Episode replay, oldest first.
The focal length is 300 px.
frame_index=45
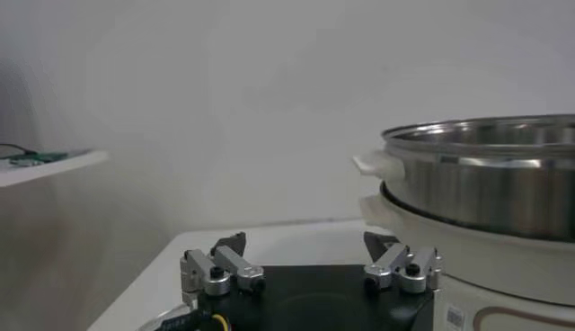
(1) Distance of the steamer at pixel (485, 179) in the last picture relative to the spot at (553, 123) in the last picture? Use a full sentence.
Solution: The Euclidean distance from the spot at (553, 123) in the last picture to the steamer at pixel (485, 179) in the last picture measures 282 mm.
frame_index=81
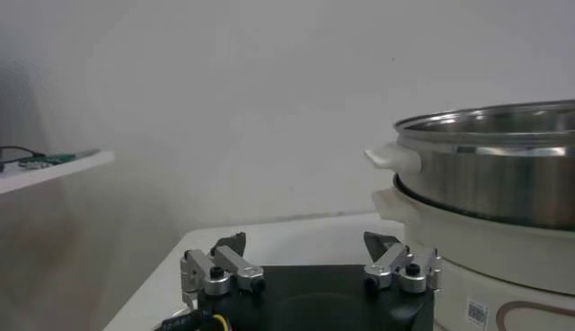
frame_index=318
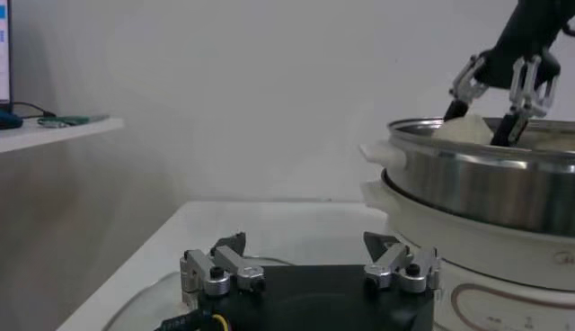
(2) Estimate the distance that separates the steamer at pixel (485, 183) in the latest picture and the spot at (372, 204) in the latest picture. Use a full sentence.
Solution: The spot at (372, 204) in the latest picture lies at a distance from the steamer at pixel (485, 183) in the latest picture of about 134 mm.
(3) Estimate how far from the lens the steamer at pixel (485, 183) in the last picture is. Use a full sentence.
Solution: The steamer at pixel (485, 183) in the last picture sits 269 mm from the camera.
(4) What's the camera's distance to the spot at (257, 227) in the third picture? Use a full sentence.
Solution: The spot at (257, 227) in the third picture appears at a camera distance of 589 mm.
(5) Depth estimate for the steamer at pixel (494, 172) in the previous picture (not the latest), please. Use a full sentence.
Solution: The steamer at pixel (494, 172) in the previous picture (not the latest) is at a depth of 234 mm.
